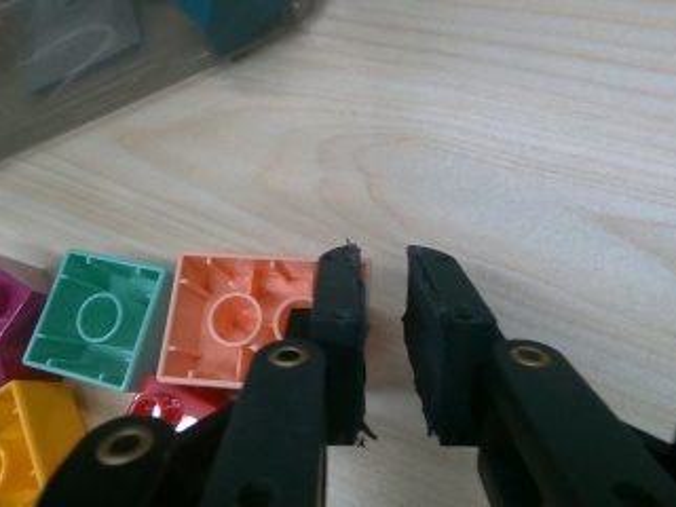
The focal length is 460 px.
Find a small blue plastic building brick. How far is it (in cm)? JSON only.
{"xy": [100, 328], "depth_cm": 12.1}
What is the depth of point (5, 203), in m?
0.16
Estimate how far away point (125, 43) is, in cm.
17.4
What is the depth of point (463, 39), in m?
0.15
